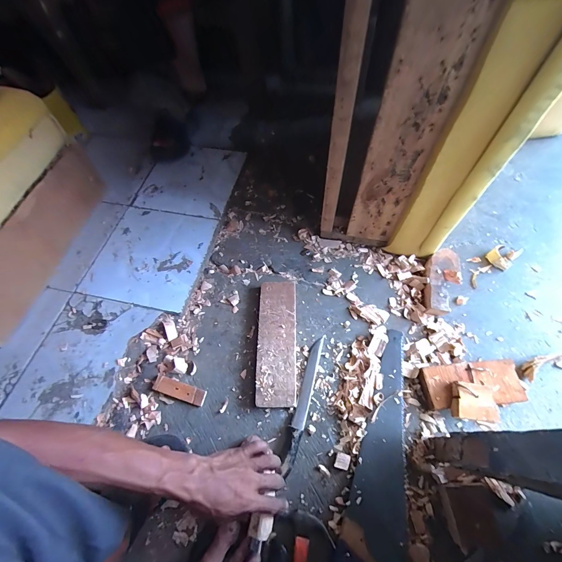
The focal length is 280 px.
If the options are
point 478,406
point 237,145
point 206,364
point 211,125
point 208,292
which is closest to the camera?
point 478,406

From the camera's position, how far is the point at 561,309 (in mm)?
617

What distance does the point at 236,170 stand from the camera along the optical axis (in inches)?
34.55

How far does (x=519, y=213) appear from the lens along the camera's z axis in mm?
756

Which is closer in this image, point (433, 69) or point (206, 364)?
point (433, 69)

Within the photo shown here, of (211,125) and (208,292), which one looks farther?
(211,125)

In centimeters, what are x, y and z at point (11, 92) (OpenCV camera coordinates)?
(-54.9, -38.3, 56.2)

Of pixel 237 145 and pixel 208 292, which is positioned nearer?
pixel 208 292

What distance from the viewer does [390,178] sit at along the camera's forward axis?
0.537 m

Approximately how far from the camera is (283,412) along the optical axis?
21.78 inches

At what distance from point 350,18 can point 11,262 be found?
0.787m

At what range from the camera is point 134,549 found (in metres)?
0.464

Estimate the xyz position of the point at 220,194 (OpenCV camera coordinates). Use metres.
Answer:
(-0.180, -0.260, 0.825)

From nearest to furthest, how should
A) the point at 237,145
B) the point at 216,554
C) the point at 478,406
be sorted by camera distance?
the point at 216,554
the point at 478,406
the point at 237,145

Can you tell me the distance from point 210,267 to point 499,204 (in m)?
0.818

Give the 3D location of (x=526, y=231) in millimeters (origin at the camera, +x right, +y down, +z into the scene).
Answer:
(645, -129, 726)

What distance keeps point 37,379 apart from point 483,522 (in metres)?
0.890

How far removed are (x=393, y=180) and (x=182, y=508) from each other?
0.715 metres

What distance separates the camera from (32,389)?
1.923 feet

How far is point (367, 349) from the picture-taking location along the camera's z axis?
59.0 cm

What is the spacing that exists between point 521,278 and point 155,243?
36.33 inches

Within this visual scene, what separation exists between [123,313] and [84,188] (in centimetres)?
36.8

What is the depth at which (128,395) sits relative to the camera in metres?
0.582
